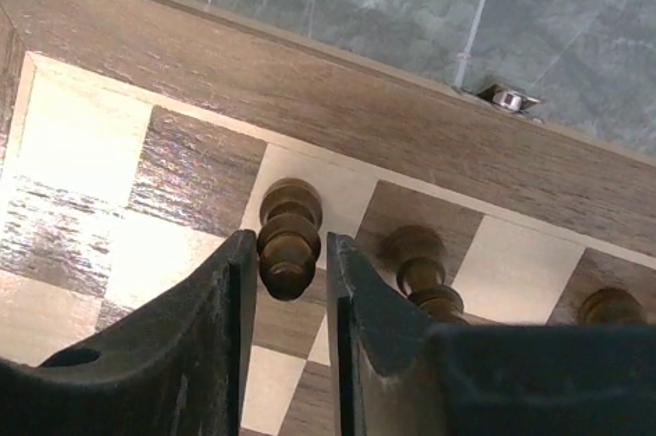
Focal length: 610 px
Query: How far does the board at (129, 107) sit to either side of the jaws? I need it in inches. Leave out the unit. Positive means left.
Result: 1.6
Query: tcp to the board at (129, 107) along the approach axis, how far
I need it in inches. Leave out the unit.
Result: 1.2
